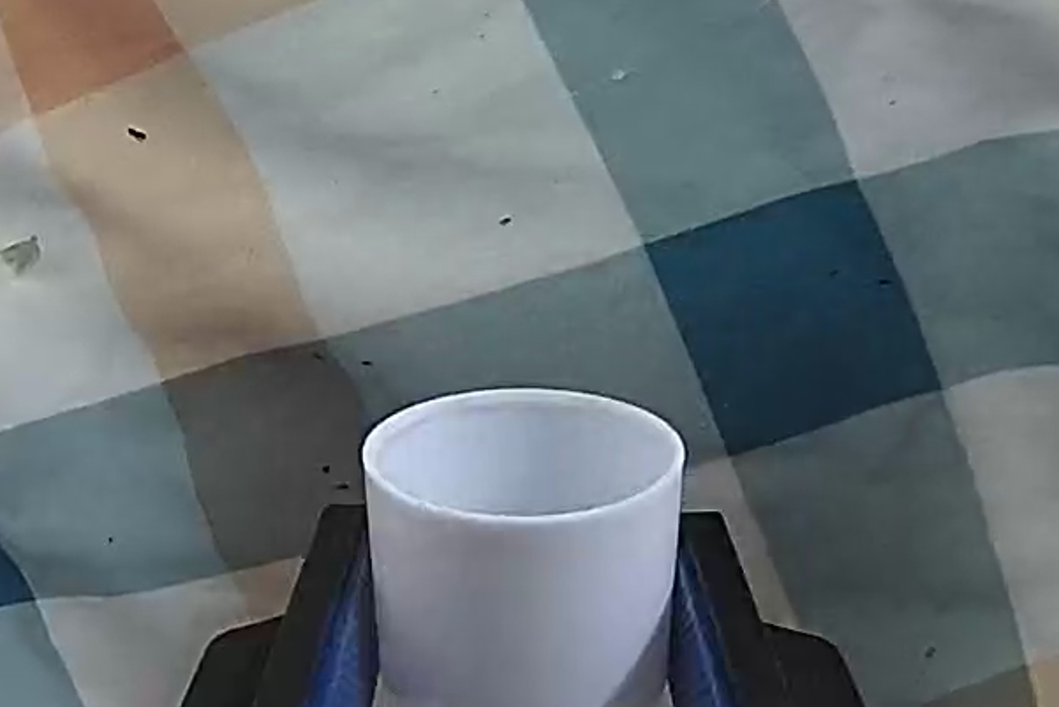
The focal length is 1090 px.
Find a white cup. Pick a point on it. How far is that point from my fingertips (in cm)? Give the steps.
Where the fingertips would meet: pixel (527, 561), depth ≈ 12.9 cm
White cup: pixel (522, 617), depth ≈ 9.8 cm
Ahead = object depth - fingertip depth = 9.8 - 12.9 = -3.1 cm
Right of the fingertips ≈ -0.1 cm
Down from the fingertips ≈ -0.3 cm
Distance = √(ahead² + right² + down²) = √((-3.1)² + (-0.1)² + (-0.3)²) = 3.1 cm
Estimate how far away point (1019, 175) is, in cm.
11.6
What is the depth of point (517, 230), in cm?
13.8
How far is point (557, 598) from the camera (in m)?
0.098
